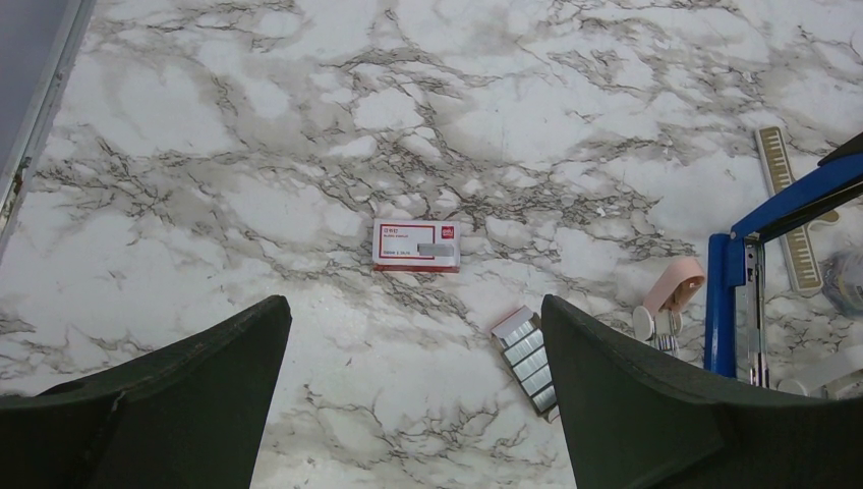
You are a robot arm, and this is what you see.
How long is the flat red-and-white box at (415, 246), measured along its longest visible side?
About 0.066 m, I think.
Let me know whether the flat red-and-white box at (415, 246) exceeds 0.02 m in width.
Yes.
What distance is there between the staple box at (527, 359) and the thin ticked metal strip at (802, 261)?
It comes to 0.254 m.
